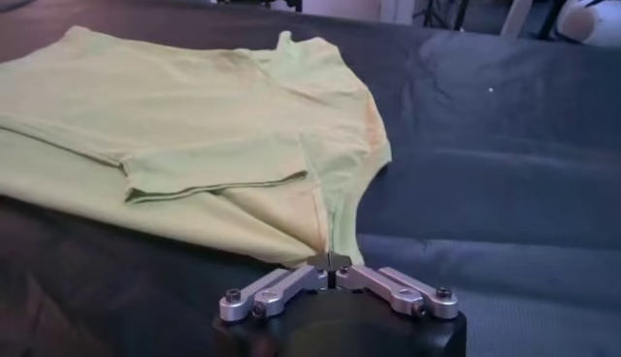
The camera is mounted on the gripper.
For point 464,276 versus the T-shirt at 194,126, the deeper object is the T-shirt at 194,126.
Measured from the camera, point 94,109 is 401 mm away.
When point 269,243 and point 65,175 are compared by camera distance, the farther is point 65,175.
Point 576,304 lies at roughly 233 mm from the camera.
